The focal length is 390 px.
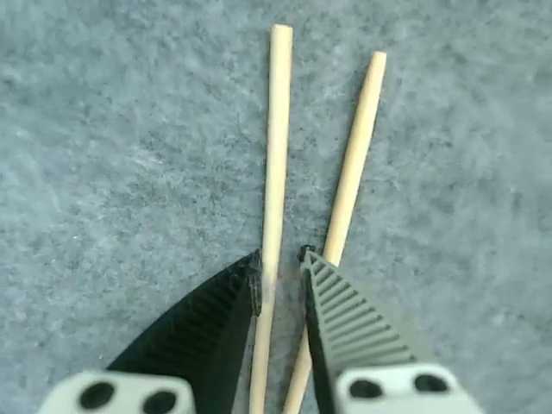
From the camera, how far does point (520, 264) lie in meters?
0.124

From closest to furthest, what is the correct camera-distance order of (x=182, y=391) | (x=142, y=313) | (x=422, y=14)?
(x=182, y=391), (x=422, y=14), (x=142, y=313)

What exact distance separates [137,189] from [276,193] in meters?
0.042

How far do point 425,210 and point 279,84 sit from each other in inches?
2.26

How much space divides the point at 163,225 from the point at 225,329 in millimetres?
42

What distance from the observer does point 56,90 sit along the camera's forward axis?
109 mm

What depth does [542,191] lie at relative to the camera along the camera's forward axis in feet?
0.379

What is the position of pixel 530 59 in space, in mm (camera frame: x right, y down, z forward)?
(68, -40, 104)

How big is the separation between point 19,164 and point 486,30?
136 millimetres

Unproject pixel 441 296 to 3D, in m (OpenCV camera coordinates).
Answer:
(0.054, 0.029, 0.128)

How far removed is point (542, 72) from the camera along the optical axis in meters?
0.105

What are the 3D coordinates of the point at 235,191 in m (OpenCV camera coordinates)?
(-0.012, -0.005, 0.117)

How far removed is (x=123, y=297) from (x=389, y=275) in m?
0.088

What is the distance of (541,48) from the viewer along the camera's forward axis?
103mm

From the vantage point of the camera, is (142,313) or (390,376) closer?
(390,376)

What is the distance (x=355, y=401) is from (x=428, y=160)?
7.1 cm

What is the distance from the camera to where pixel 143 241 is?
12.4 centimetres

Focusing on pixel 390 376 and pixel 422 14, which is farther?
pixel 422 14

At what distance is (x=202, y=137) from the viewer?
11.2cm

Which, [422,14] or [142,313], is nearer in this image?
[422,14]

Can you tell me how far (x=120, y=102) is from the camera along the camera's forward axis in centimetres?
10.9

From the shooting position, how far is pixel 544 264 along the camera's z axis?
0.123 m

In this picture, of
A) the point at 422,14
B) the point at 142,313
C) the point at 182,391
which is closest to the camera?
the point at 182,391
